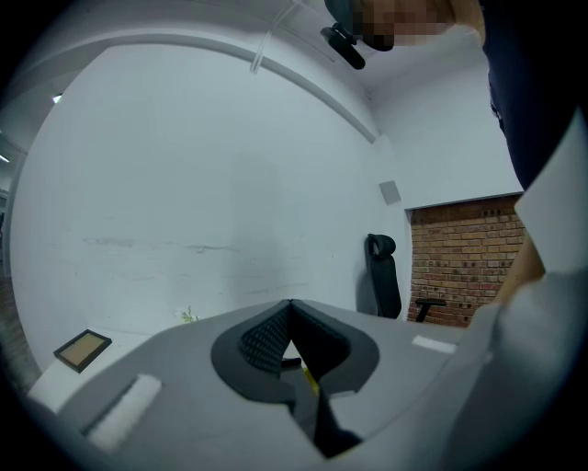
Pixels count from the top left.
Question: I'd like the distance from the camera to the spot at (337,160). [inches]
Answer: 30.6 inches.

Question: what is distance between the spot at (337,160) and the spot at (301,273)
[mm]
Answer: 698 millimeters.

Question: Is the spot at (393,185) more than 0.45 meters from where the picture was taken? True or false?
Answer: True.

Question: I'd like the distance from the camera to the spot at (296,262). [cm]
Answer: 55.8 centimeters.

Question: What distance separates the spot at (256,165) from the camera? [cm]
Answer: 48.6 centimeters.

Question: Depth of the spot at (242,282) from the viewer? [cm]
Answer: 43.2 centimeters.

